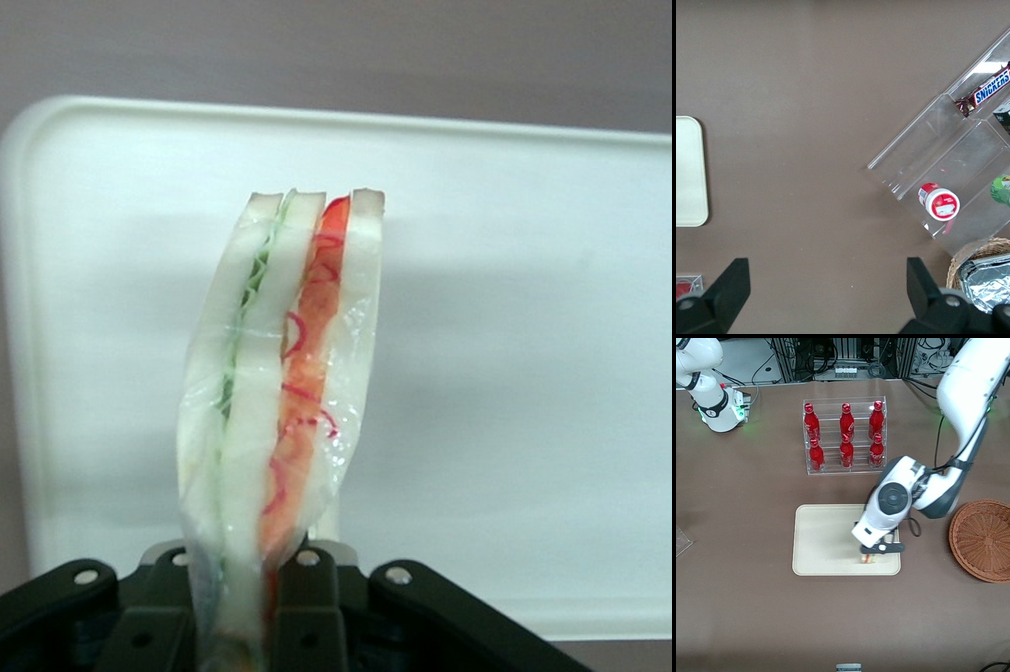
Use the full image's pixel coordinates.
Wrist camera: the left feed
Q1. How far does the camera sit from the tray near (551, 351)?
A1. The distance from the camera to the tray near (551, 351) comes out to 278 mm.

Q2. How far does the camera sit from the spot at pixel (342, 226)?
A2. The distance from the camera to the spot at pixel (342, 226) comes out to 141 mm.

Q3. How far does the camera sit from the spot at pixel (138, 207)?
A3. The distance from the camera to the spot at pixel (138, 207) comes out to 234 mm.

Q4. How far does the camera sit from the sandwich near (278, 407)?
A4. The distance from the camera to the sandwich near (278, 407) comes out to 121 mm.

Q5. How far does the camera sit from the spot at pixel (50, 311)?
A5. The distance from the camera to the spot at pixel (50, 311) comes out to 239 mm.

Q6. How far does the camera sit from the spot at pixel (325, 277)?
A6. The distance from the camera to the spot at pixel (325, 277) comes out to 135 mm.

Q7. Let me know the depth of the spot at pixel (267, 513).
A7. The distance from the camera to the spot at pixel (267, 513) is 112 mm.

